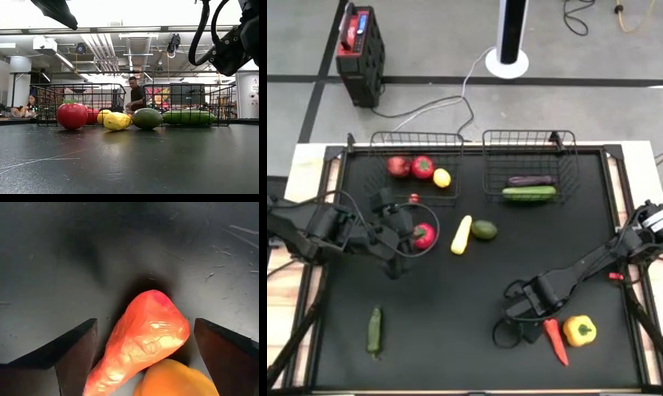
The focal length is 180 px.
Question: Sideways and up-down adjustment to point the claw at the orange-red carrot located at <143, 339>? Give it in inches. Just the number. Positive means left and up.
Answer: 0.2, -0.1

